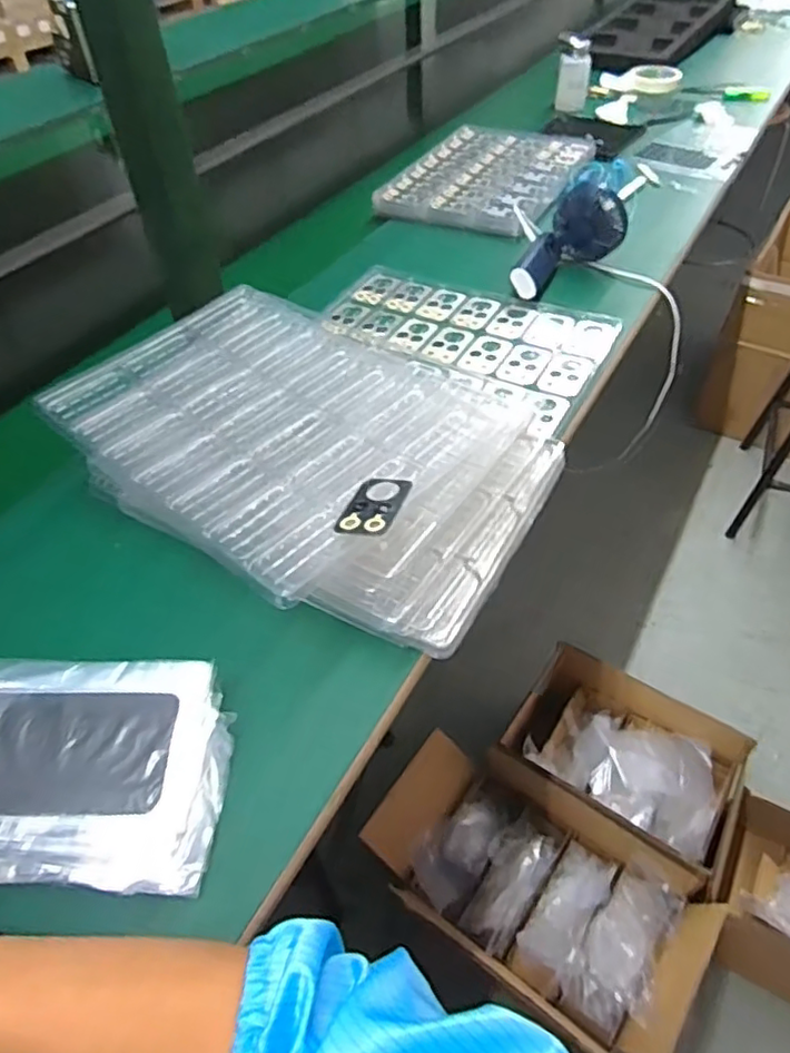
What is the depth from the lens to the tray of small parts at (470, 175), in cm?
100.4
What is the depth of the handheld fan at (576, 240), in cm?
79.1
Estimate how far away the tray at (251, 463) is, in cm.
55.0
